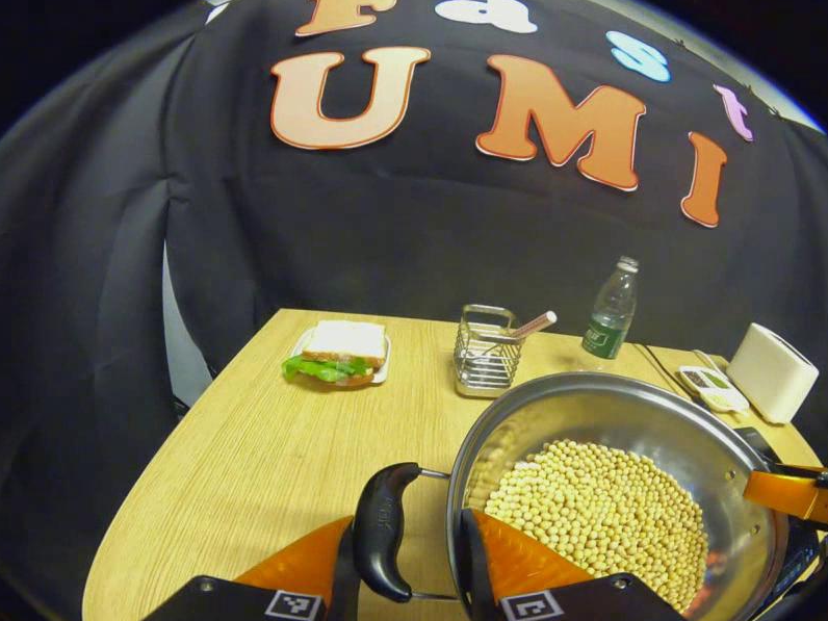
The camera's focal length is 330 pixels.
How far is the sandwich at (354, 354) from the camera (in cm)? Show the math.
Real span ≈ 10.1 cm
Opposite edges: (303, 350), (385, 357)
Apparent span = √((385 − 303)² + (357 − 350)²) = 82 px
Distance from the camera = focal length × real span ÷ apparent span = 330 × 10.1 ÷ 82 = 40.6 cm
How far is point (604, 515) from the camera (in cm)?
19.5
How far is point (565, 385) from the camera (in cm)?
24.7
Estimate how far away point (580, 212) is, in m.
0.574
